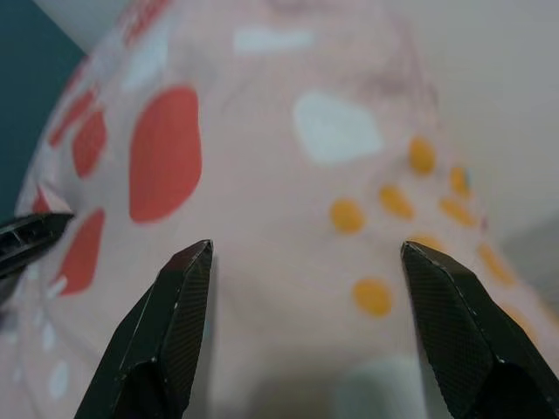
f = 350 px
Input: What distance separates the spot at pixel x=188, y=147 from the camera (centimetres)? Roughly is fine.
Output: 16 centimetres
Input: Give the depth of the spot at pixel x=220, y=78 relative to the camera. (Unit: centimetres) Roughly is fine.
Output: 18 centimetres
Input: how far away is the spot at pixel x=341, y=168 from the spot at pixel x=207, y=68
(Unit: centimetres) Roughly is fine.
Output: 10 centimetres
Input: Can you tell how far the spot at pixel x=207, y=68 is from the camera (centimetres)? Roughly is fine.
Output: 18 centimetres
